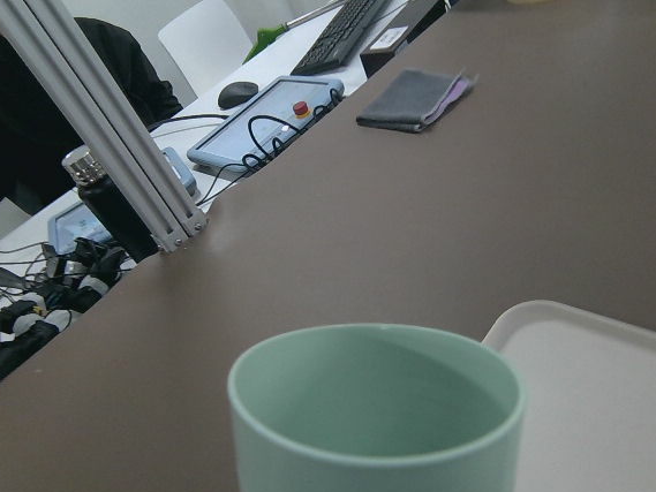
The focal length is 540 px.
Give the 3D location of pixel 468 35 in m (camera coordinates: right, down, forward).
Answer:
(0.234, -0.351, 0.894)

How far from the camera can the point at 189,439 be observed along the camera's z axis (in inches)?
17.76

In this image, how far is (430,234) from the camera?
0.550m

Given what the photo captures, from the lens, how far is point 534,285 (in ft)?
1.500

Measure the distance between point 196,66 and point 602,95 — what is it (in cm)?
167.9

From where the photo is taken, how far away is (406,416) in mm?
167

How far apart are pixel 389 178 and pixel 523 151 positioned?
15.7cm

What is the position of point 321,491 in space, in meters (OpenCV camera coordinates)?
(-0.001, 0.050, 0.109)

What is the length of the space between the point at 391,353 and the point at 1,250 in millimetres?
1100

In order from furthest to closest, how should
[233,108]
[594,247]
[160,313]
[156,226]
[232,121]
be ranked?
[233,108], [232,121], [156,226], [160,313], [594,247]

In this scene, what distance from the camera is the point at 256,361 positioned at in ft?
0.498

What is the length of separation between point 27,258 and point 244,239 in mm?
562

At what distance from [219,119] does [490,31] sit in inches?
23.89

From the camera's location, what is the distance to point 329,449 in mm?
165

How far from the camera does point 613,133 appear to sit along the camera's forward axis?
22.83 inches

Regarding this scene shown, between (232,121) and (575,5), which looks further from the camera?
(232,121)

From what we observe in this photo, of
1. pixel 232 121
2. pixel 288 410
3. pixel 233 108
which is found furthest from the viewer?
pixel 233 108

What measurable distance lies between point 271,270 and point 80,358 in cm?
22.7

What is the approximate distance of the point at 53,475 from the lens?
1.533 feet

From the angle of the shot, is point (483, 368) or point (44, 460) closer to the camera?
point (483, 368)

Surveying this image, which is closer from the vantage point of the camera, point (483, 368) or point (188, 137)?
point (483, 368)

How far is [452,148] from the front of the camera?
65.7 centimetres

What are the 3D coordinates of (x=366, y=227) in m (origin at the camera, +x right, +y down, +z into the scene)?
(0.042, -0.020, 0.594)
